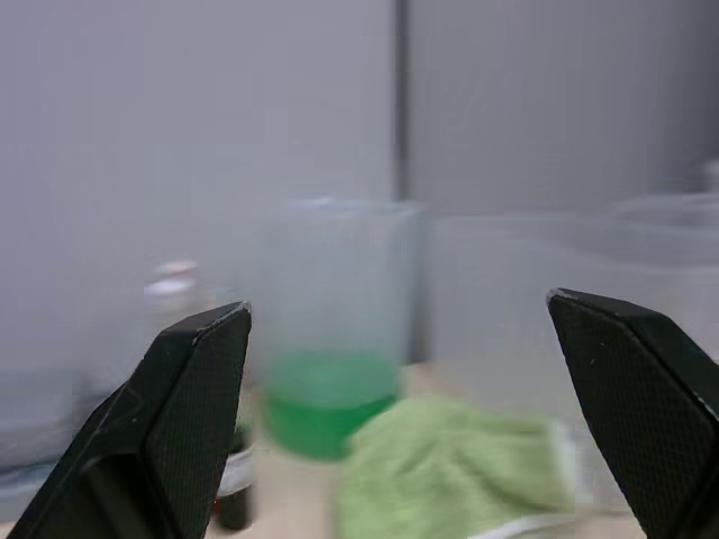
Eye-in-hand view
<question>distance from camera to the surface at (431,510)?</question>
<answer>Estimated at 34.7 centimetres.</answer>
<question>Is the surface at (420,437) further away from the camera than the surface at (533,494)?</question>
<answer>yep</answer>
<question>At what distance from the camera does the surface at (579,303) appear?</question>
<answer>It's about 8.9 centimetres away.</answer>
